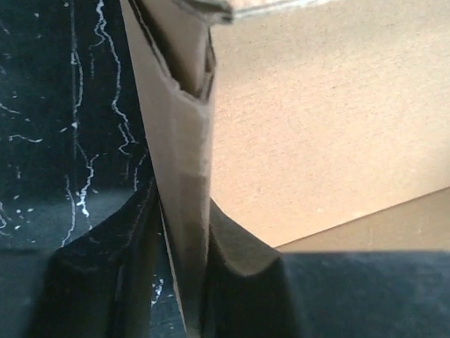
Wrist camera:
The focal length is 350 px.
Input: Hey, is the small cardboard box seen at (x=318, y=106) within 7 centimeters of your fingertips right now? True or false?
Output: false
